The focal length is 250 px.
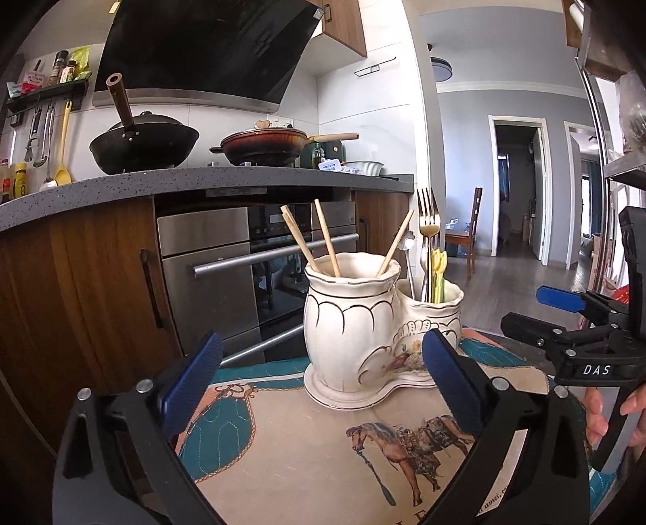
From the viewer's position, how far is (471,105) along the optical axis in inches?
100.52

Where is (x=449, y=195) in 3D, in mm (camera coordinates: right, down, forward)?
(1919, -1025, 3229)

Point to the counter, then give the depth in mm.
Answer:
(201, 181), 407 mm

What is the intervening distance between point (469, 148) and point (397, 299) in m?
3.736

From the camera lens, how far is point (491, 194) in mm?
2790

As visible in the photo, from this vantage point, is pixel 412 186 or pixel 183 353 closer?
pixel 183 353

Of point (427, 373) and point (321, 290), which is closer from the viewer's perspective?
point (321, 290)

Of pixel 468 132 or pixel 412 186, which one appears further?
pixel 468 132

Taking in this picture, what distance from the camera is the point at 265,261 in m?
0.528

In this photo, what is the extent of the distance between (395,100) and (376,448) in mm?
1318

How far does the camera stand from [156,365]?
0.398 meters

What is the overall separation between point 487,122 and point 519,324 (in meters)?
3.857

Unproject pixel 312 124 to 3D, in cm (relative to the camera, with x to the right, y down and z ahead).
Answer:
(-4.6, -84.5, 132.6)

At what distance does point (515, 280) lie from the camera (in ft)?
6.530

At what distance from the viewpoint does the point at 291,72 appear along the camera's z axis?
3.093ft

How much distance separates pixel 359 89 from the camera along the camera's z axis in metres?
1.109

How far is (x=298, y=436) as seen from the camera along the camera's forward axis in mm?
199

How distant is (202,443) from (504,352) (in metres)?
0.409

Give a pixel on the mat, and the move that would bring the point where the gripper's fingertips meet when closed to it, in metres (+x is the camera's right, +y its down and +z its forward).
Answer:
(306, 452), offset (-0.012, 0.137, 0.050)
